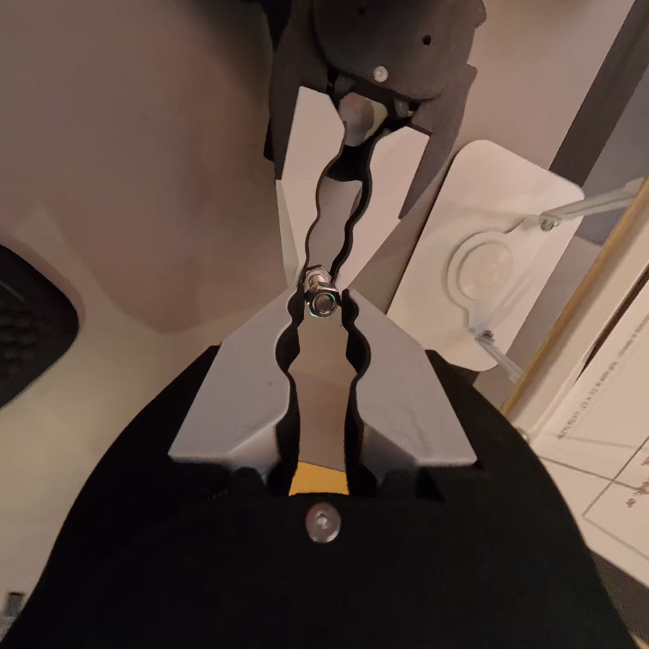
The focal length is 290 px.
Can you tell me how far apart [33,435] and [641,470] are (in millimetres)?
518

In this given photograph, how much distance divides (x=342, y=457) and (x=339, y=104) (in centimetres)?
37.6

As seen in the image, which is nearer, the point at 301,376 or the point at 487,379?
the point at 301,376

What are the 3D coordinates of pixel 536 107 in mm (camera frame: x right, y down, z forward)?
(206, -210, 283)

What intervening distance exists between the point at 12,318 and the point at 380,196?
13.15 inches

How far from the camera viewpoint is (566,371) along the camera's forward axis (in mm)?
164

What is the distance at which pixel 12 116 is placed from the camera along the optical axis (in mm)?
230

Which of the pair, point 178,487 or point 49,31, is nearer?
point 178,487

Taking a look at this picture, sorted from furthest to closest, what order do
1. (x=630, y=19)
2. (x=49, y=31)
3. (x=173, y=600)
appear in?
(x=630, y=19), (x=49, y=31), (x=173, y=600)

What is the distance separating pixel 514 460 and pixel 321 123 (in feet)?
0.495

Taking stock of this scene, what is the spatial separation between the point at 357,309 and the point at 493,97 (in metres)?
0.301

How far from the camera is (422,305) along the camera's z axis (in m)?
0.333

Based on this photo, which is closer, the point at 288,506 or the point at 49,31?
the point at 288,506

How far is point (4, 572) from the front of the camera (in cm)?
37.7

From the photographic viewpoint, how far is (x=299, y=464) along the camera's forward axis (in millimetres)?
379

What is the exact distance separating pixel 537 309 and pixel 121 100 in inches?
18.60

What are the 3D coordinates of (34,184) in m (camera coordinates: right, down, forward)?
(-0.247, -0.120, 0.247)

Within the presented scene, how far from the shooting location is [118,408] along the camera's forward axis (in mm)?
326

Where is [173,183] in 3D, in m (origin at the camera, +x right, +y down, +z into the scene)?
(-0.136, -0.128, 0.262)

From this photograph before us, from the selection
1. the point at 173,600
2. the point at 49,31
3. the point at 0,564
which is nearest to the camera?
the point at 173,600

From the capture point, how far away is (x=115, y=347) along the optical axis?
0.995ft

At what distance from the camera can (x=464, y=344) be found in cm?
35.8

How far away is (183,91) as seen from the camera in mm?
241
